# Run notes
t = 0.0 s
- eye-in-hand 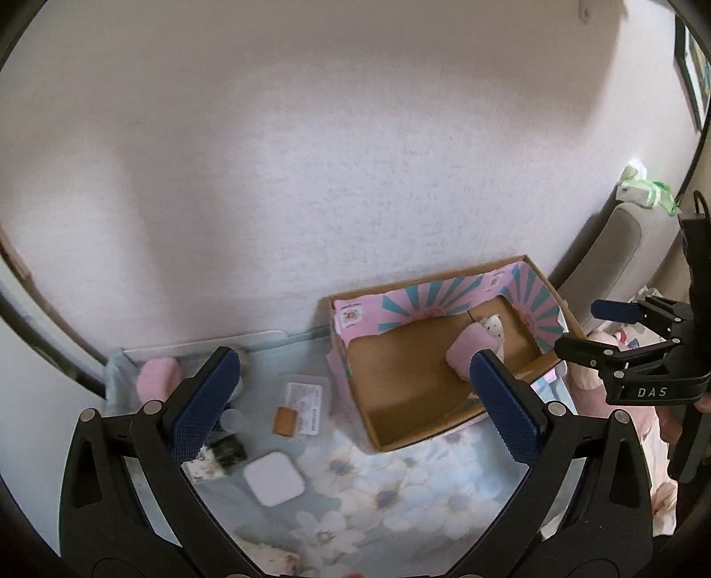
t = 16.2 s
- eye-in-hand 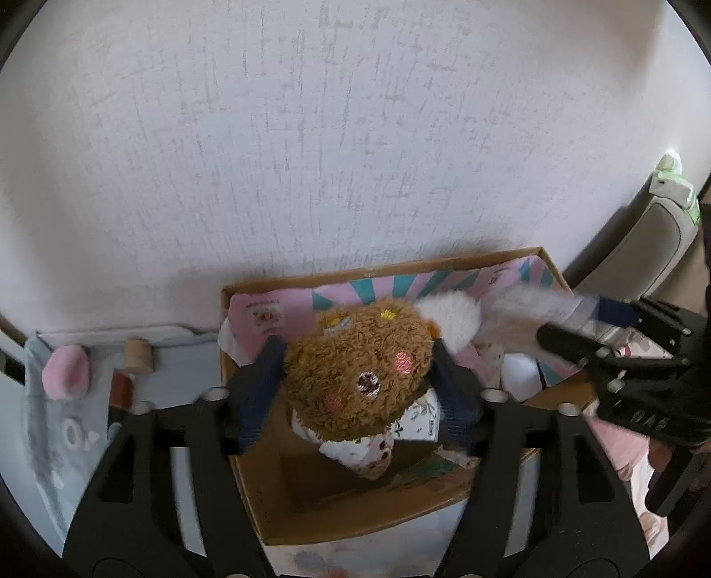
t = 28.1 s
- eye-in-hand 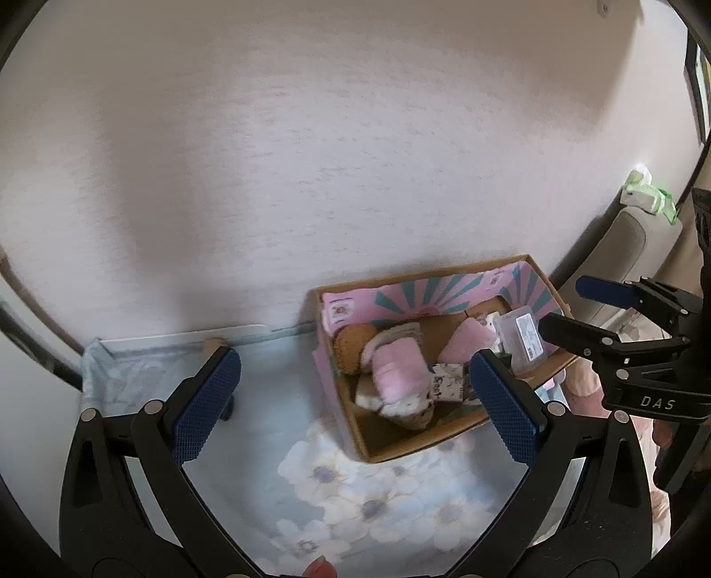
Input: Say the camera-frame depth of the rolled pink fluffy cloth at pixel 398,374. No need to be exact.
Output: 27 centimetres.
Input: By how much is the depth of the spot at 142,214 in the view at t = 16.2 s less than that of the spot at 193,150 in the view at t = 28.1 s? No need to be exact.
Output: 3 centimetres.
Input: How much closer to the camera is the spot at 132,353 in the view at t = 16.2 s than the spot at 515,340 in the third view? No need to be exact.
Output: 12 centimetres.
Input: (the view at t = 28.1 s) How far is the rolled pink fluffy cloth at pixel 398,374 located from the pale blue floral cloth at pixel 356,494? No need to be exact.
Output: 14 centimetres.
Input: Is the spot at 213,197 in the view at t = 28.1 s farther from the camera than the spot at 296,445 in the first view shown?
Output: Nope.
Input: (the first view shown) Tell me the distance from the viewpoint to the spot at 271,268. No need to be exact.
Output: 25 centimetres.
